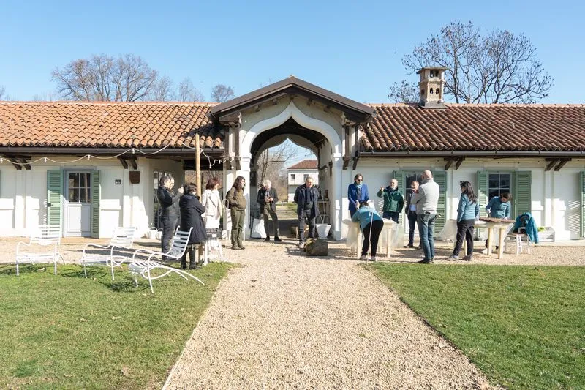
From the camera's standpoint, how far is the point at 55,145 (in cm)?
1163

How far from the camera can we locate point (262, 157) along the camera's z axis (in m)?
33.0

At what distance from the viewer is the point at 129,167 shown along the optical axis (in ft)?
40.2

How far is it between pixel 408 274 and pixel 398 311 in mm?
2197

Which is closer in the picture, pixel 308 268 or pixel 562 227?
pixel 308 268

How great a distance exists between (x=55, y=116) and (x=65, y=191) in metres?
2.88

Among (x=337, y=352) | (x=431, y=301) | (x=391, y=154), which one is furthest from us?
(x=391, y=154)

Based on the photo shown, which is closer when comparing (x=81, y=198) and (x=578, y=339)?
(x=578, y=339)

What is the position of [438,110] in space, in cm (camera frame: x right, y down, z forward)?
(509, -293, 1527)

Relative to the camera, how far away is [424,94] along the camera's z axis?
1594 cm

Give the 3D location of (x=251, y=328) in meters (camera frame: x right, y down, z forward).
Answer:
(-0.46, 1.50, 4.91)

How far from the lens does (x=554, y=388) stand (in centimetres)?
342

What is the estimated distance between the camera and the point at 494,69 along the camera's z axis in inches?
1196

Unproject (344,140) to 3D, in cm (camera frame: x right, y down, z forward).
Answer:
(144, -149, 1203)

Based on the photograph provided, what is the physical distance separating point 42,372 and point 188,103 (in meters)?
12.8

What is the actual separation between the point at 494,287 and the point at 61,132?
11565mm

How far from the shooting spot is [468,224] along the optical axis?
29.0 ft

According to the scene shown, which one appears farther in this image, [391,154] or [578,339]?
[391,154]

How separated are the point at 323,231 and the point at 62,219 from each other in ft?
24.0

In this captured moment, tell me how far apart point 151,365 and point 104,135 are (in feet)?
32.4

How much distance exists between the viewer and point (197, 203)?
24.4 feet

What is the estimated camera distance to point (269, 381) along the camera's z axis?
361 cm

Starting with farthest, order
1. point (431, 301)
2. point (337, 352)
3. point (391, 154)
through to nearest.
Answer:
point (391, 154), point (431, 301), point (337, 352)
